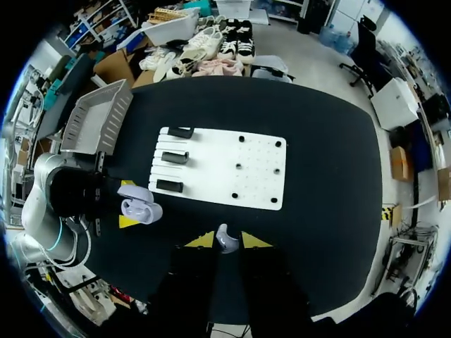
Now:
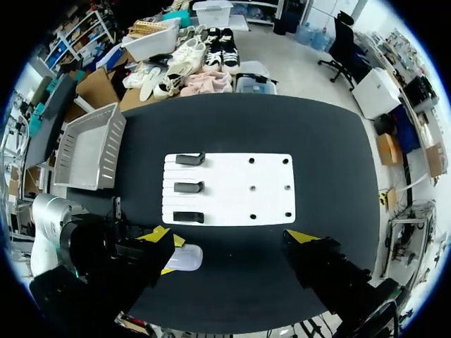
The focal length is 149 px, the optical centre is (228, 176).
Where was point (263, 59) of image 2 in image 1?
[284, 55]
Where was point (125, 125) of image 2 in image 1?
[132, 100]
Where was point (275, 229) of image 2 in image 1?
[257, 214]
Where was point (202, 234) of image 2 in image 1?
[180, 205]
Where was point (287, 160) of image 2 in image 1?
[279, 143]
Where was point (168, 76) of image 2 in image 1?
[181, 60]
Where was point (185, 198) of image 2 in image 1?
[171, 168]
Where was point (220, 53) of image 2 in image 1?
[236, 42]
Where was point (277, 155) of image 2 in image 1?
[270, 137]
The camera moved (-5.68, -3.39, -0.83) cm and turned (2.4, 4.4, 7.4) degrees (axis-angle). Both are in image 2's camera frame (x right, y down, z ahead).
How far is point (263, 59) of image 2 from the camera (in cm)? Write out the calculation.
Match in image 1: (284, 55)
Lens distortion: too large to triangulate
Depth ≈ 138.9 cm
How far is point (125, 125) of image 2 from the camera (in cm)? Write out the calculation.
Match in image 1: (132, 100)
Lens distortion: too large to triangulate
Depth ≈ 35.9 cm
